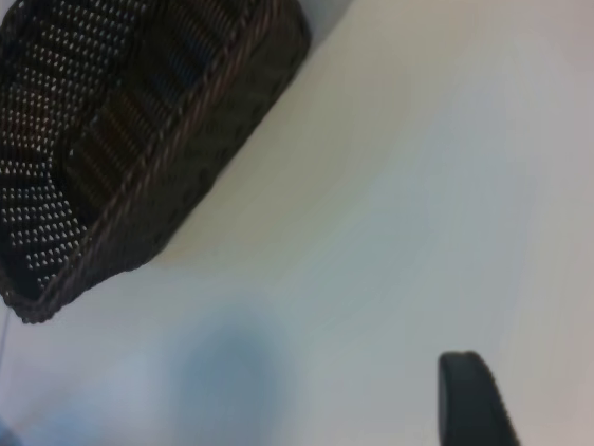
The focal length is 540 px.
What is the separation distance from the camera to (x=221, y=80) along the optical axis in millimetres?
319

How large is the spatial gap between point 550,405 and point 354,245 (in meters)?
0.144

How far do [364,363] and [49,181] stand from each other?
1.078ft

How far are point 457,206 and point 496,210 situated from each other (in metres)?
0.023

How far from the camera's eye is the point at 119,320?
1.552ft

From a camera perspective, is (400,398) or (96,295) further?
(96,295)

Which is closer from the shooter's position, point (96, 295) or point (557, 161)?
point (557, 161)

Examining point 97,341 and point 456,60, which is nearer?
point 456,60

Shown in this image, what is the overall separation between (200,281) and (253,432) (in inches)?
4.67

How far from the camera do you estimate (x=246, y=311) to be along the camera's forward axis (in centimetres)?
39.9

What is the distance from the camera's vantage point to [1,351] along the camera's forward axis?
0.562 metres

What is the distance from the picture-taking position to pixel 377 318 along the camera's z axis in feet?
1.128

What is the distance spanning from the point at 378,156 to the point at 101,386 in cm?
31.2

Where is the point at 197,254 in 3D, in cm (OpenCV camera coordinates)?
(-7.9, 2.5, 43.4)

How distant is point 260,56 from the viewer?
1.073 ft

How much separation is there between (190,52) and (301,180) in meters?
0.146

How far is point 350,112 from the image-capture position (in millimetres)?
377

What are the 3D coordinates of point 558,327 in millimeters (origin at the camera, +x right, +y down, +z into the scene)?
(139, 55, 290)

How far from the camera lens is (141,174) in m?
0.339

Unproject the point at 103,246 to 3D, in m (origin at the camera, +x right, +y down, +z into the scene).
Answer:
(-0.127, 0.016, 0.360)

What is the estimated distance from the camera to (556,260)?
29.4 cm
